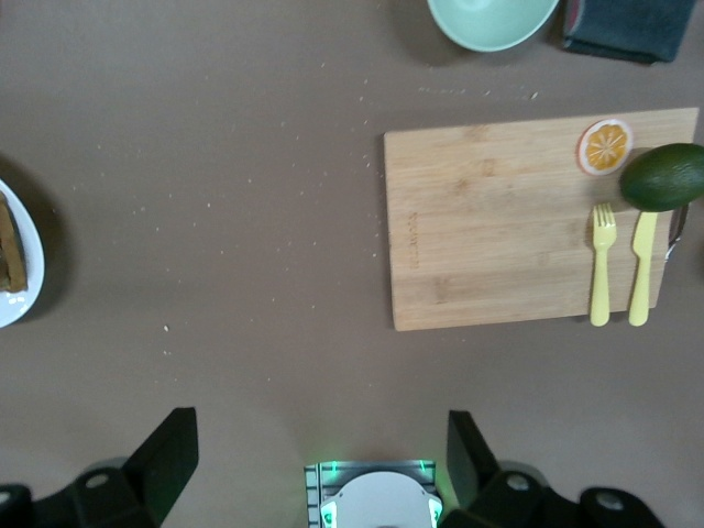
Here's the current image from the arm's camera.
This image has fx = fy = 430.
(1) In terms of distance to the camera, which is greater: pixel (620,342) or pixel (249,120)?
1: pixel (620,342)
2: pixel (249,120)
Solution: 1
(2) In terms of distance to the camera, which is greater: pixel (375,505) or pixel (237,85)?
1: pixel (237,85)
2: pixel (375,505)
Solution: 2
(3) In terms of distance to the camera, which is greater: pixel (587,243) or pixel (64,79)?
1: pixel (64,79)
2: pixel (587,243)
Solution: 2
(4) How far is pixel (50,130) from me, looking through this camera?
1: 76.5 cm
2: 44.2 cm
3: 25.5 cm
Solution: 2
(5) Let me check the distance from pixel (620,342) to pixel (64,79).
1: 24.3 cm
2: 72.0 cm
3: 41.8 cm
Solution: 2
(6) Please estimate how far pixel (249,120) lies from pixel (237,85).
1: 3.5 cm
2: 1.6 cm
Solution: 1
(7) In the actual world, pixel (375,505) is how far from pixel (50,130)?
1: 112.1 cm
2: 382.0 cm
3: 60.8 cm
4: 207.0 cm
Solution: 3
